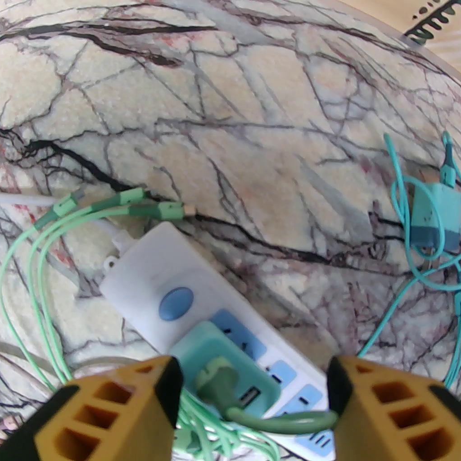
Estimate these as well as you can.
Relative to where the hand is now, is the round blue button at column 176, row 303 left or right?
left

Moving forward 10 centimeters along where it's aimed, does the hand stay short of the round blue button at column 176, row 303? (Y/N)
N.

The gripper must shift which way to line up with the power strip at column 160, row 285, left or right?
left

